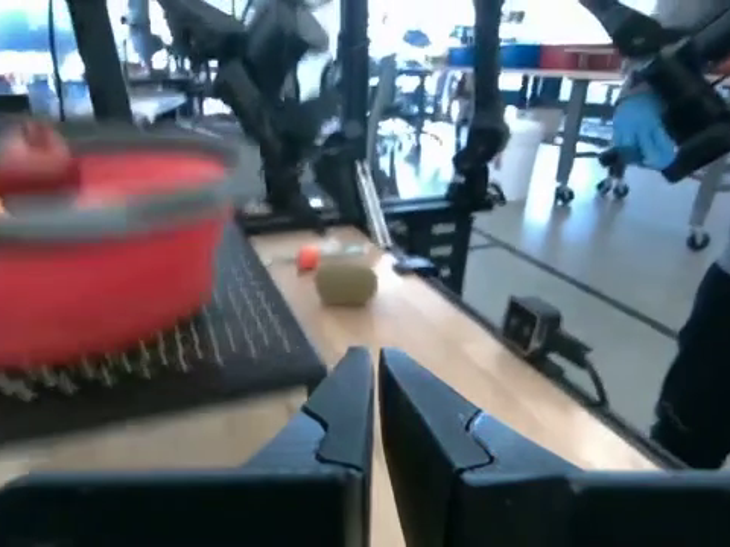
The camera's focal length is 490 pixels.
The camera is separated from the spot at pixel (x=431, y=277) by 66.5 cm.
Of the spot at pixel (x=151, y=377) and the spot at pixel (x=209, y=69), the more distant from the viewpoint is the spot at pixel (x=209, y=69).
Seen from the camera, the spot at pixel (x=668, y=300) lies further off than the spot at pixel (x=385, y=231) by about 189.2 cm.
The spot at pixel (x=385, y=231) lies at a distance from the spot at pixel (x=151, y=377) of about 61.0 cm.
